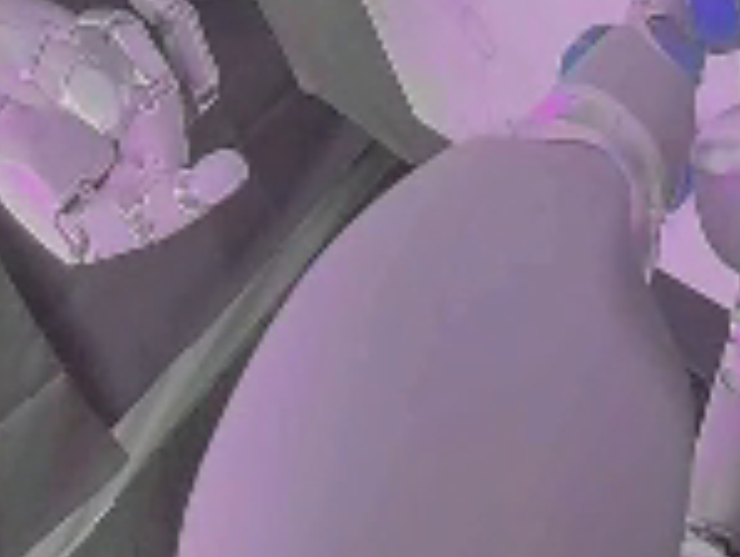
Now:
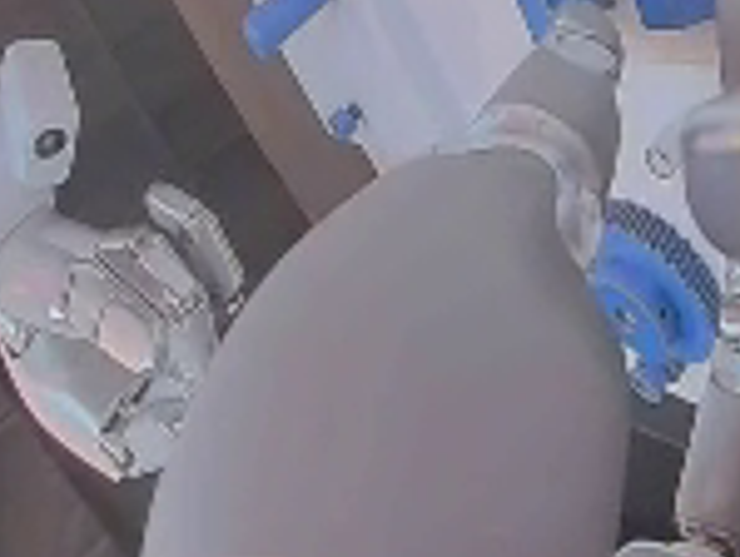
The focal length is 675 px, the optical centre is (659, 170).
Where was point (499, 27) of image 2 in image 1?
out of view
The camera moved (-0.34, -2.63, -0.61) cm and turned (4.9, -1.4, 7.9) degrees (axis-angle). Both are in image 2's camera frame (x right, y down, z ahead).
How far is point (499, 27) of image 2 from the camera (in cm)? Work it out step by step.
Match in image 1: out of view, so can't triangulate
Depth ≈ 20.7 cm
